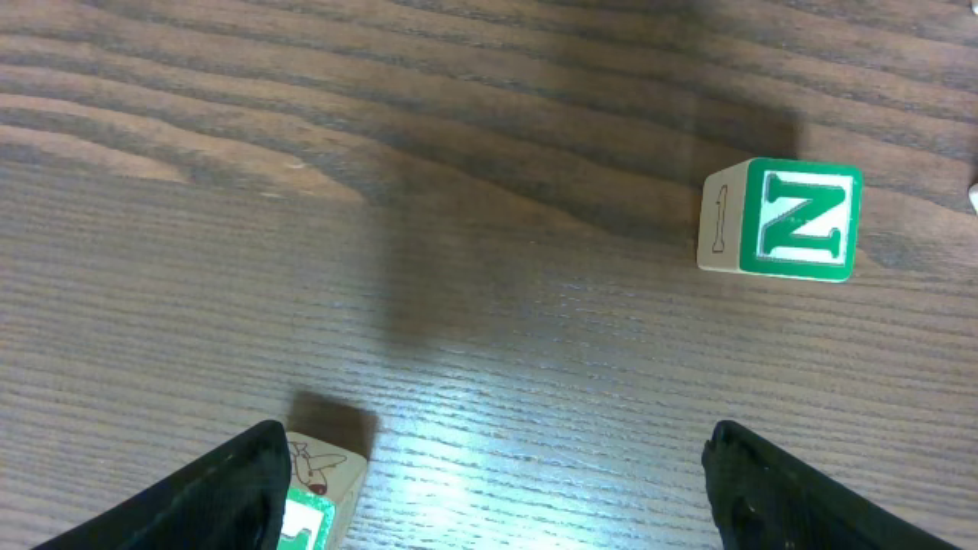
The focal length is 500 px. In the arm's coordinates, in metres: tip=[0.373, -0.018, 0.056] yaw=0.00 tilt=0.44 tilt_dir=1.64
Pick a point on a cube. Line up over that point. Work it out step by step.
Cube: at (780, 211)
Where the gripper would land: (496, 377)
Offset right in the image ~ 0.071 m
Offset up in the image ~ 0.051 m
Image right, in the arm's axes = (cos(yaw), sin(yaw)) = (cos(0.00), sin(0.00)) = (1.000, 0.000)
Image up, in the arm's axes = (-sin(yaw), cos(yaw)) = (0.000, 1.000)
Move = offset right * image right + offset up * image up = 0.071 * (1.000, 0.000) + 0.051 * (0.000, 1.000) = (0.071, 0.051) m
Goal = tip + move = (0.373, -0.018) + (0.071, 0.051) = (0.444, 0.033) m
Length of the move = sqrt(0.071**2 + 0.051**2) = 0.087 m
Already lined up (within 0.02 m)? 0.087 >= 0.02, so no
